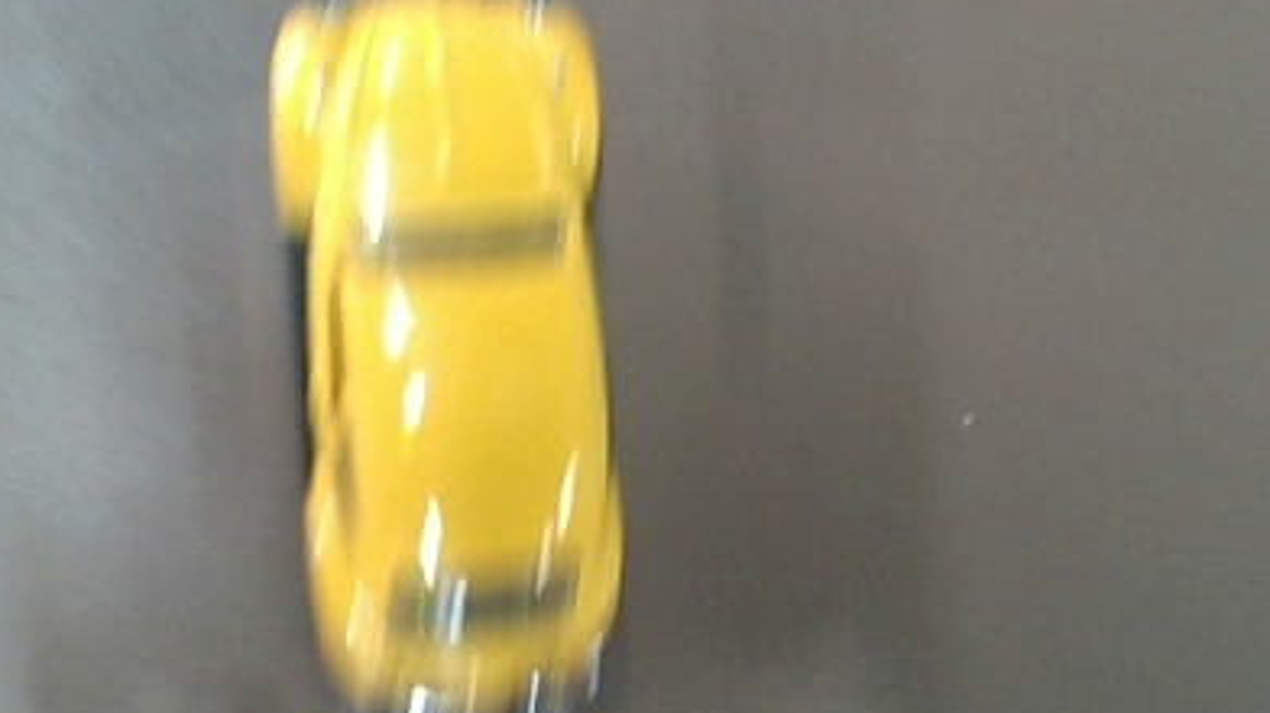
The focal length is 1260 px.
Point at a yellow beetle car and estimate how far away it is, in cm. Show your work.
Location: (435, 102)
Opposite edges: (304, 376), (605, 359)
Size in the image = √((605 - 304)² + (376 - 359)²) = 301 px
Actual size ≈ 3.9 cm
Distance from the camera = focal length × actual size / size in the image = 1260 × 3.9 / 301 = 16.3 cm
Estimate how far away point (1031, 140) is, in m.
0.217
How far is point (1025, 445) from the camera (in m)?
0.219
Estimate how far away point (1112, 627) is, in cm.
22.5
